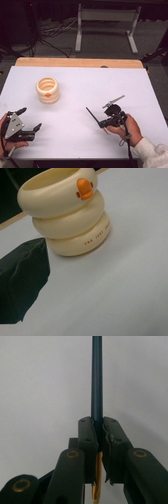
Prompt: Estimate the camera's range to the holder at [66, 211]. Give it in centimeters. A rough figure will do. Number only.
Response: 18

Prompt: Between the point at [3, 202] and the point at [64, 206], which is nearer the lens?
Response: point at [64, 206]

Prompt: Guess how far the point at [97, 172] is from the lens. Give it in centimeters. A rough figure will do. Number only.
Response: 53

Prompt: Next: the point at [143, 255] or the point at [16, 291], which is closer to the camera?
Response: point at [16, 291]

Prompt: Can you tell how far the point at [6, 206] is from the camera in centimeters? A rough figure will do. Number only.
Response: 154

